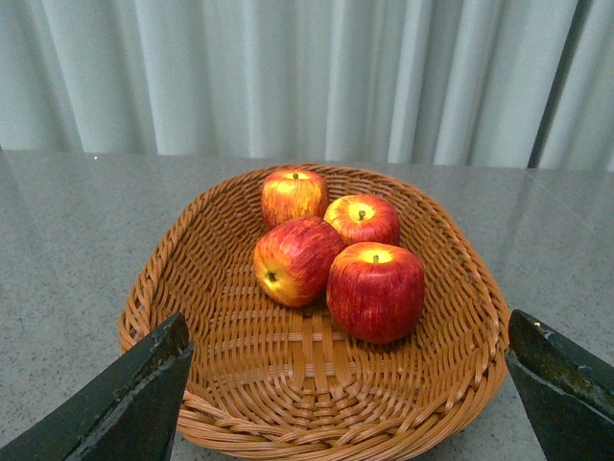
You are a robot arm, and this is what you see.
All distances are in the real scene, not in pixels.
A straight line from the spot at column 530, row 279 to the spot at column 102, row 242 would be 45.1cm long.
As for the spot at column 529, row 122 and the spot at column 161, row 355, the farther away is the spot at column 529, row 122.
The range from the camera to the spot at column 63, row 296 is 34.2cm.
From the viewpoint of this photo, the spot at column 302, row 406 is 23.6cm away.
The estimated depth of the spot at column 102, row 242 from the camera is 42.3cm.
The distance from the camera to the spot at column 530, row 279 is 37.4cm.
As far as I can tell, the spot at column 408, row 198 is 38.7cm from the camera.
